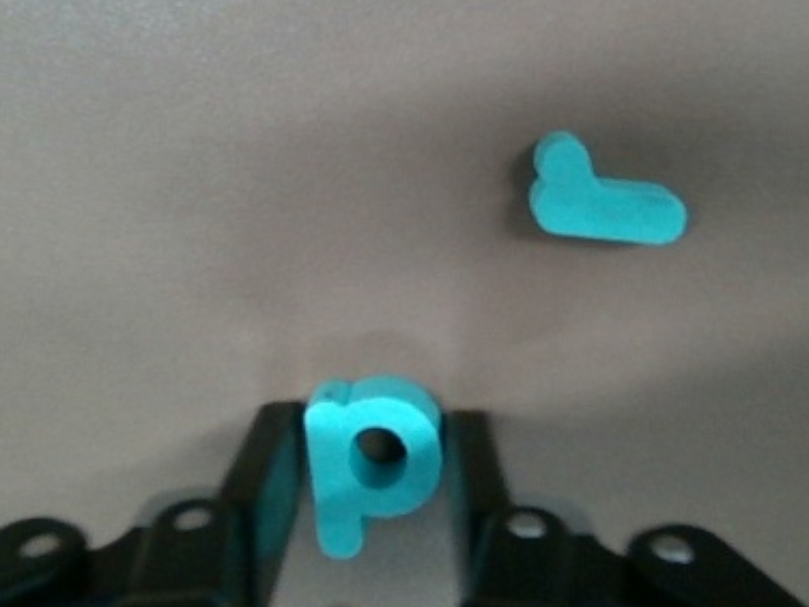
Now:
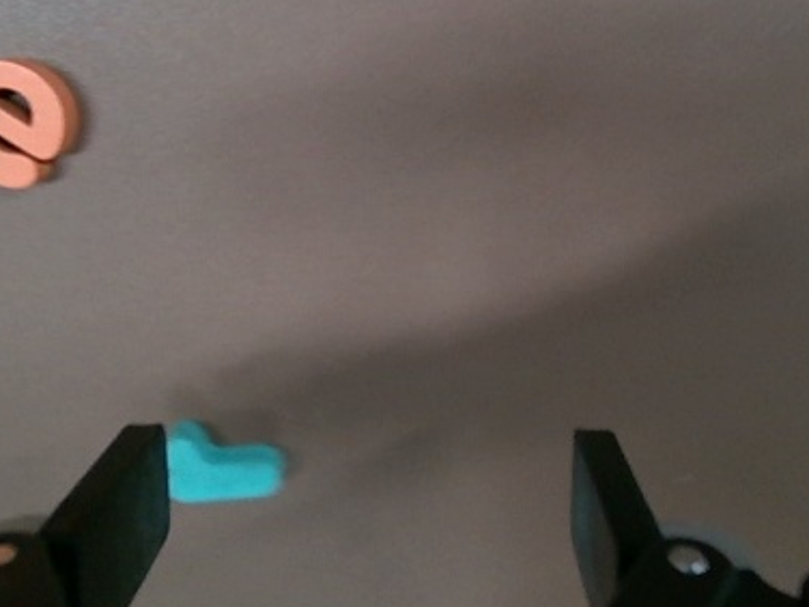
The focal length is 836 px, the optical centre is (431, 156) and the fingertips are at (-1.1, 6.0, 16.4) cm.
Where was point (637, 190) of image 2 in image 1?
out of view
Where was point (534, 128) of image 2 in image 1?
out of view
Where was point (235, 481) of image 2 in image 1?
[623, 215]
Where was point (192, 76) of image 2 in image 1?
out of view
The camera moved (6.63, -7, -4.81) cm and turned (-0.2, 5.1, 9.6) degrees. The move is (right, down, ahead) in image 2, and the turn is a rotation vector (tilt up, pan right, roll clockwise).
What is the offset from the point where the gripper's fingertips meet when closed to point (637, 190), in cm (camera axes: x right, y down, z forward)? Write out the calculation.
Same point in image 1: out of view, so can't triangulate
Depth ~ 19.3 cm
Right of the camera = (x - centre x) * depth / focal length = (637 - 431) * 19.3 / 836 = 4.8 cm
Down from the camera = (y - centre y) * depth / focal length = (190 - 156) * 19.3 / 836 = 0.8 cm
From the fingertips = (right, down, depth) - fingertips = (4.8, 0.8, 19.3) - (-1.1, 6.0, 16.4) = (5.9, -5.2, 2.9) cm
Is that point where the fingertips would close? no
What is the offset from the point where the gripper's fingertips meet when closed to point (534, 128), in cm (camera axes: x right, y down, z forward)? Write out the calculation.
Same point in image 1: out of view, so can't triangulate
Depth ~ 18.9 cm
Right of the camera = (x - centre x) * depth / focal length = (534 - 431) * 18.9 / 836 = 2.3 cm
Down from the camera = (y - centre y) * depth / focal length = (128 - 156) * 18.9 / 836 = -0.6 cm
From the fingertips = (right, down, depth) - fingertips = (2.3, -0.6, 18.9) - (-1.1, 6.0, 16.4) = (3.4, -6.6, 2.5) cm
Is that point where the fingertips would close? no
